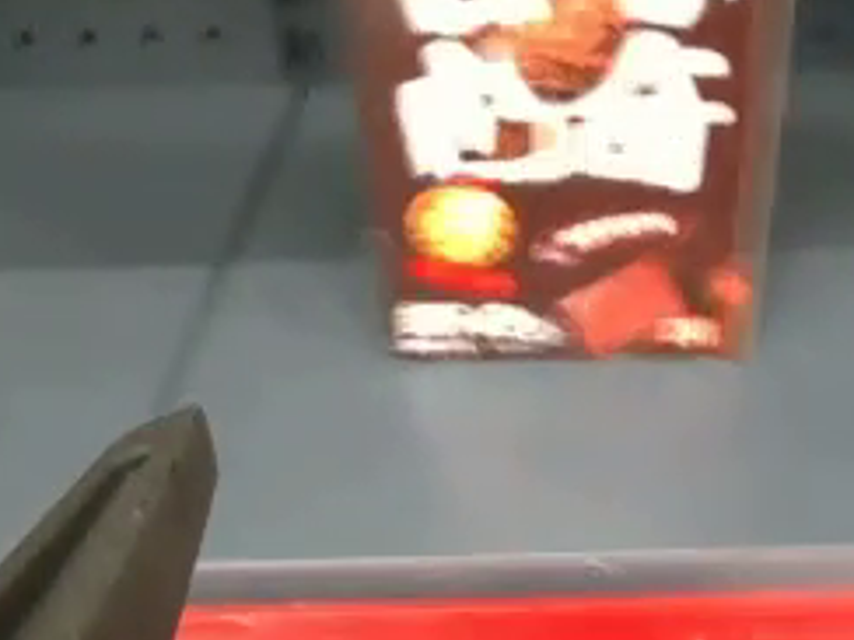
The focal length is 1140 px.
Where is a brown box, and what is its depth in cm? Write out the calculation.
Location: (568, 99)
Edges: (362, 108), (778, 108)
Apparent span = 778 - 362 = 416 px
Real span ≈ 9.0 cm
Distance = focal length × real span / apparent span = 1140 × 9.0 / 416 = 24.7 cm
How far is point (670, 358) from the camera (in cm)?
28.2
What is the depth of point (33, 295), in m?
0.313
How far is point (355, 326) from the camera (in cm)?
29.7
